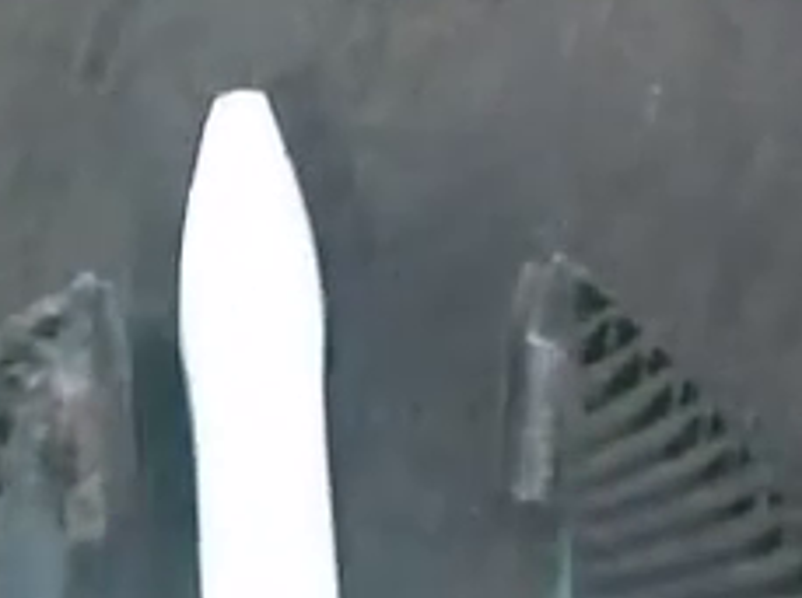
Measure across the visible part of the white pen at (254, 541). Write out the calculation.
Real span ≈ 1.1 cm
Edge pixels: (198, 545), (334, 537)
Span in pixels = √((334 - 198)² + (545 - 537)²) = 136 px
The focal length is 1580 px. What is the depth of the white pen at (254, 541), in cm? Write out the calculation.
Distance from the camera = focal length · real span / span in pixels = 1580 · 1.1 / 136 = 12.8 cm
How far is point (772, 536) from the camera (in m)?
0.097
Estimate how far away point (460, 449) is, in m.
0.138
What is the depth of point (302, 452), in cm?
12.5
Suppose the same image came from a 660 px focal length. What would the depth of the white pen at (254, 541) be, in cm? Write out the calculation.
Distance from the camera = focal length · real span / span in pixels = 660 · 1.1 / 136 = 5.3 cm
